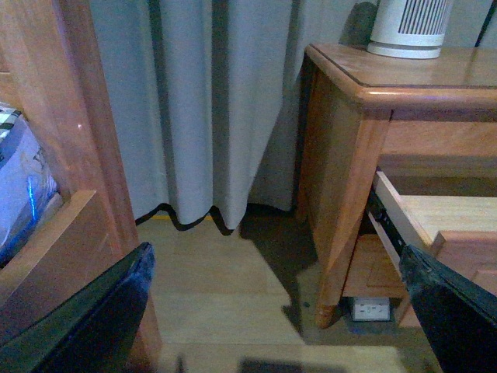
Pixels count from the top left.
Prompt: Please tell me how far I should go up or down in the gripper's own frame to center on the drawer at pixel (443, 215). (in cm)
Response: 16 cm down

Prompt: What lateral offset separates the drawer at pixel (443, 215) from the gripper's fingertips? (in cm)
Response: 25 cm right

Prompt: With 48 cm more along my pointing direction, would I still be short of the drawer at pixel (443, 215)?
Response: Nope

